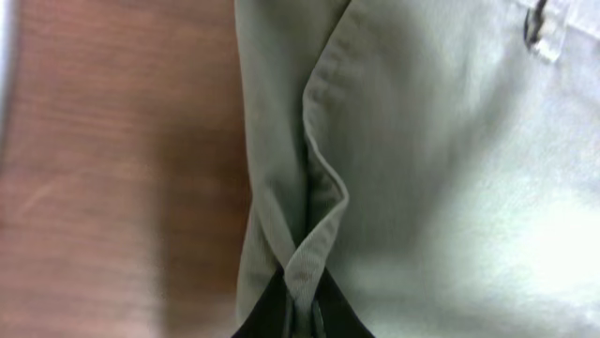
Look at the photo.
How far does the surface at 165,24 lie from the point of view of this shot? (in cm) Roughly 9.6cm from the viewpoint.
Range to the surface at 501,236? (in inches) It's roughly 4.4in from the lens.
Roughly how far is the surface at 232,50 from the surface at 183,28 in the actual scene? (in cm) My estimate is 1.7cm.
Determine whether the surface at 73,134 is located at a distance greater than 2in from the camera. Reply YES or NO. YES.
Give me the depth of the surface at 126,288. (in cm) 9.6cm or so.
